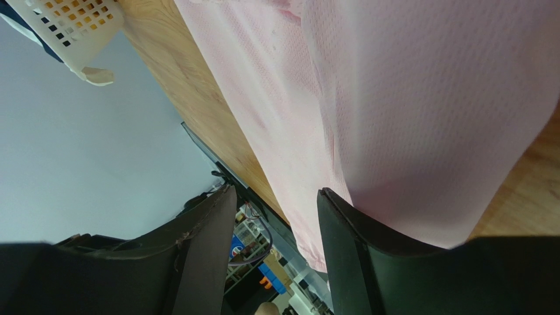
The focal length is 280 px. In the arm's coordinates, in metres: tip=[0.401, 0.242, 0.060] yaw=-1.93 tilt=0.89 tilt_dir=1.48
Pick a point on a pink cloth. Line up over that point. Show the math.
Pink cloth: at (421, 90)
Going straight down, the gripper lands at: (323, 150)
Gap right in the picture ≈ 0.027 m
Gap up in the picture ≈ 0.072 m
Picture right, in the arm's axes = (cos(yaw), sin(yaw)) = (cos(-1.93), sin(-1.93)) = (-0.352, -0.936)
Picture up, in the arm's axes = (-sin(yaw), cos(yaw)) = (0.936, -0.352)
Move = gap right × picture right + gap up × picture up = 0.027 × (-0.352, -0.936) + 0.072 × (0.936, -0.352) = (0.058, -0.051) m
Target = tip + move = (0.401, 0.242) + (0.058, -0.051) = (0.459, 0.191) m
Distance to move = √(0.058² + (-0.051)²) = 0.077 m
Lined up before moving (within 0.02 m)? 0.077 ≥ 0.02, so no
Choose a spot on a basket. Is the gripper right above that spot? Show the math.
Basket: at (76, 24)
Going straight down, the gripper lands at: (323, 150)
Gap right in the picture ≈ -0.378 m
Gap up in the picture ≈ -0.100 m, after correcting for the viewing angle (in raw pixels, the point is above the landing spot)
Picture right, in the arm's axes = (cos(yaw), sin(yaw)) = (cos(-1.93), sin(-1.93)) = (-0.352, -0.936)
Picture up, in the arm's axes = (-sin(yaw), cos(yaw)) = (0.936, -0.352)
Move = gap right × picture right + gap up × picture up = -0.378 × (-0.352, -0.936) + (-0.100) × (0.936, -0.352) = (0.039, 0.389) m
Target = tip + move = (0.401, 0.242) + (0.039, 0.389) = (0.440, 0.631) m
Distance to move = √(0.039² + 0.389²) = 0.391 m
Lined up (within 0.02 m)? 0.391 ≥ 0.02, so no
